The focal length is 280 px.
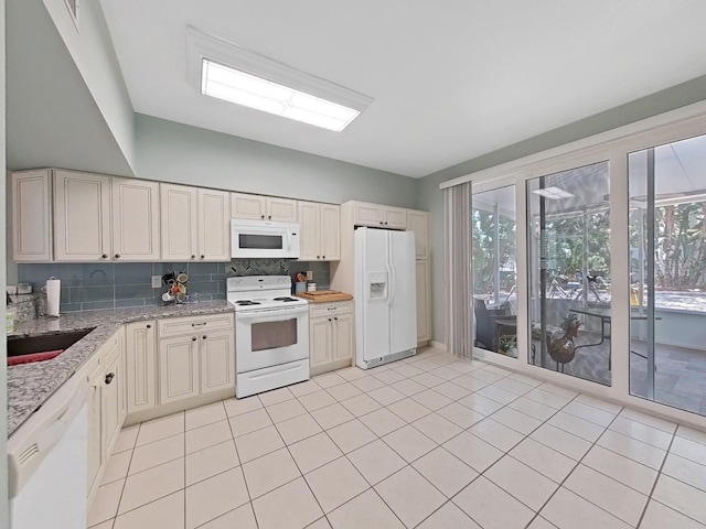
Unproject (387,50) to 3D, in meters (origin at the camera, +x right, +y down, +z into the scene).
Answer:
(0.23, -1.39, 1.83)

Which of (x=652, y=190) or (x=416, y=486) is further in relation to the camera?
(x=652, y=190)

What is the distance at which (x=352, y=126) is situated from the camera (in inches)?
112

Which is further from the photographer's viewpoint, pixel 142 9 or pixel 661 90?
pixel 661 90

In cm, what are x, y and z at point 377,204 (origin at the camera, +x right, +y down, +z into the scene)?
(35, -85, 398)

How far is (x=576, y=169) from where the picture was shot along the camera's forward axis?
2852 millimetres

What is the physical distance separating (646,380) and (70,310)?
199 inches

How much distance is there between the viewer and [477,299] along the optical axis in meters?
3.84

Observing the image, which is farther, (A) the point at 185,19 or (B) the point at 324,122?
(B) the point at 324,122

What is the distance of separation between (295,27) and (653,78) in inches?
104

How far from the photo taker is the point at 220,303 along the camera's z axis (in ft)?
9.58

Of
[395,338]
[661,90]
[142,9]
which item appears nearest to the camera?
[142,9]

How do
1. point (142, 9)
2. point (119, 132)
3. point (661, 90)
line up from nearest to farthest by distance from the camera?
point (142, 9), point (119, 132), point (661, 90)

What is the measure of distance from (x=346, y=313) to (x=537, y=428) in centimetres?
209

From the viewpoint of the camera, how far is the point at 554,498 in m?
1.57

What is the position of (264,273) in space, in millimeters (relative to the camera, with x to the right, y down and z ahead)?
(-1071, 113, 3404)

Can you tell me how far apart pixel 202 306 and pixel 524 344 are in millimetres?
3480

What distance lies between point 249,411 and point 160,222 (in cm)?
190

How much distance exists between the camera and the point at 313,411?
248 centimetres

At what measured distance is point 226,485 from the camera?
66.1 inches

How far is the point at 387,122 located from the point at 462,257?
1.96 m

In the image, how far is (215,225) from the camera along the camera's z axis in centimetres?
285

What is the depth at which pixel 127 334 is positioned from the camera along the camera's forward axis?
221 cm
